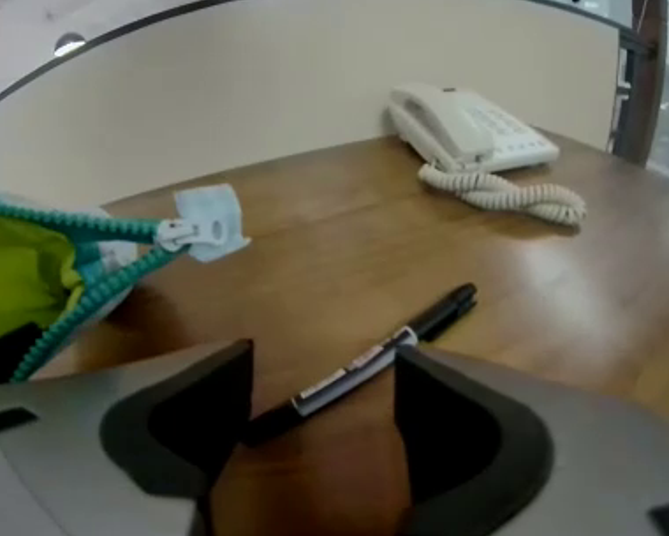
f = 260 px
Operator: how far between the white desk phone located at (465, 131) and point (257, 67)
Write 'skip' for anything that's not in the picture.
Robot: roughly 30.4 cm
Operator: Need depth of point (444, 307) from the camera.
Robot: roughly 14.1 cm
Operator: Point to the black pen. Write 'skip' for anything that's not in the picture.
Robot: (374, 357)
